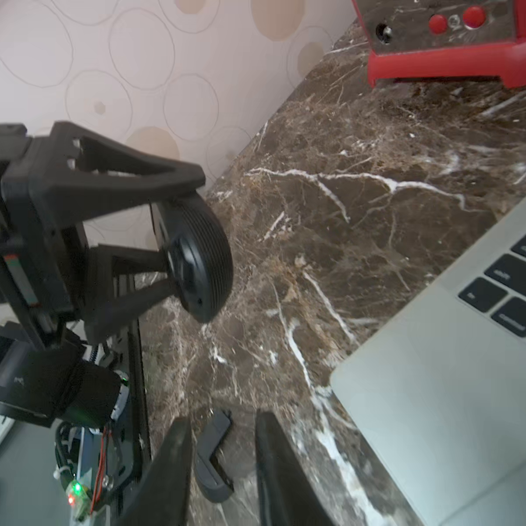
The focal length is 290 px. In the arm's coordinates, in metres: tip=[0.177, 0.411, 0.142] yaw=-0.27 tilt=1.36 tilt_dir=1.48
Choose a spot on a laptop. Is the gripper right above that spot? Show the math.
Laptop: at (492, 393)
Spot straight below the gripper: (374, 504)
Gap right in the picture ≈ 0.075 m
Gap up in the picture ≈ 0.032 m
Picture right, in the arm's axes = (cos(yaw), sin(yaw)) = (cos(-0.27), sin(-0.27)) = (0.964, -0.267)
Picture up, in the arm's axes = (-sin(yaw), cos(yaw)) = (0.267, 0.964)
Move = gap right × picture right + gap up × picture up = 0.075 × (0.964, -0.267) + 0.032 × (0.267, 0.964) = (0.081, 0.011) m
New position = tip + move = (0.177, 0.411) + (0.081, 0.011) = (0.258, 0.422) m
Length of the move = √(0.081² + 0.011²) = 0.082 m
Lined up (within 0.02 m)? 0.082 ≥ 0.02, so no
